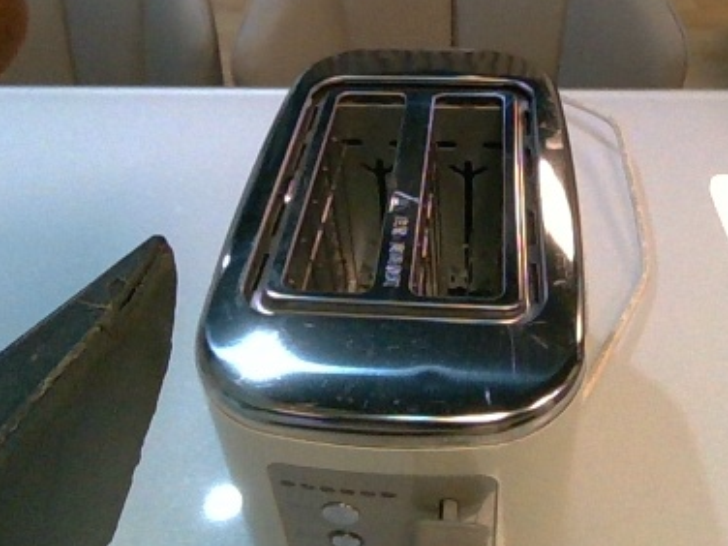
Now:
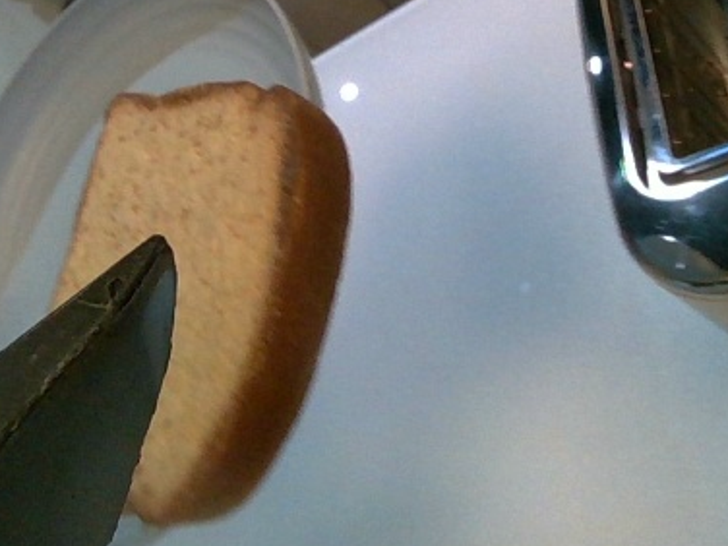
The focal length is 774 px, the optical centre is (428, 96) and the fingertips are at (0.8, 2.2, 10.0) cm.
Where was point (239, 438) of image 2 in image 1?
out of view
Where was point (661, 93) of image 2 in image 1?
[299, 236]
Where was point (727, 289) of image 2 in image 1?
[268, 419]
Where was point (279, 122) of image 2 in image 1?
out of view
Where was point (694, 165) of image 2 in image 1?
[297, 299]
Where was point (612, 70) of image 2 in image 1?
[270, 195]
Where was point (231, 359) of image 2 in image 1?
out of view
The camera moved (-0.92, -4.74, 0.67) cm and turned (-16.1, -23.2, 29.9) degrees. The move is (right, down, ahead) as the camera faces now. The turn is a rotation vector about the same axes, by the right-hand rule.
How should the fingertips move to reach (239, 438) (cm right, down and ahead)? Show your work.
Same point in image 1: out of view, so can't triangulate
Depth ≈ 15.8 cm
Right of the camera = (x - centre x) * depth / focal length = (239 - 428) * 15.8 / 774 = -3.9 cm
Down from the camera = (y - centre y) * depth / focal length = (438 - 96) * 15.8 / 774 = 7.0 cm
From the fingertips = (right, down, depth) - fingertips = (-3.9, 7.0, 15.8) - (0.8, 2.2, 10.0) = (-4.7, 4.8, 5.8) cm
Between the fingers? no
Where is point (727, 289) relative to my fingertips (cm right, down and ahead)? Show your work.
Same point in image 1: (268, 419)
Lens distortion: small
Without the rotation = (268, 419) rotated by (16.1, 23.2, -29.9) degrees = (696, 153)
Shift in y = 153 - 289 = -136 px
Pixels from centre = 153 - 96 = 57 px
Depth = (focal length * move down - pixels from centre * move ahead) / shift = (774 * (-4.74) - 57 * 0.67) / (-136) = (-3668.76 - 38.19) / (-136) = -3706.95 / (-136) = 27.3 cm
Right of the camera = (x - centre x) * depth / focal length = (727 - 428) * 27.3 / 774 = 10.5 cm
Down from the camera = (y - centre y) * depth / focal length = (289 - 96) * 27.3 / 774 = 6.8 cm
From the fingertips = (right, down, depth) - fingertips = (10.5, 6.8, 27.3) - (0.8, 2.2, 10.0) = (9.7, 4.6, 17.3) cm
Between the fingers? no
